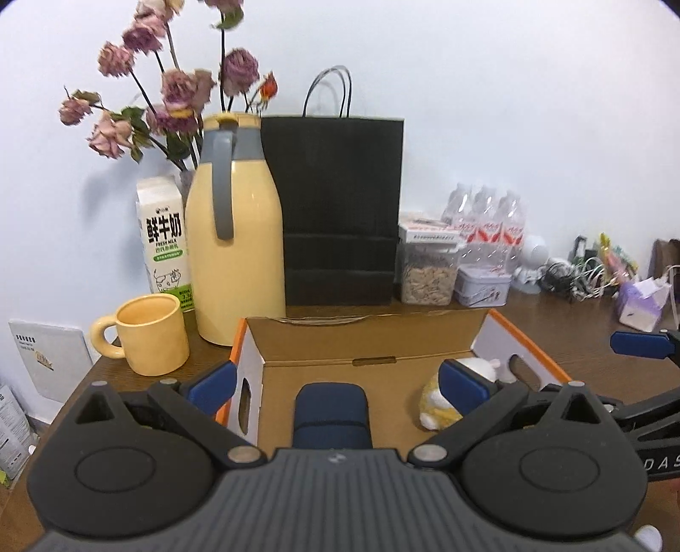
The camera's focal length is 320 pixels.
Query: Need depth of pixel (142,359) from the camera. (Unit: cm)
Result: Depth: 33.3 cm.
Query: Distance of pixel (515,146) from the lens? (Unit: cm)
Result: 58.8 cm, roughly.
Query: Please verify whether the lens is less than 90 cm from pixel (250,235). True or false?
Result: true
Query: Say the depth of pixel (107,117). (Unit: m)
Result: Close to 0.317 m.
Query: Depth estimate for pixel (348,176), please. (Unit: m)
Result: About 0.495 m.
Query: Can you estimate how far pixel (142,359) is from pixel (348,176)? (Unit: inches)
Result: It comes to 16.0 in.
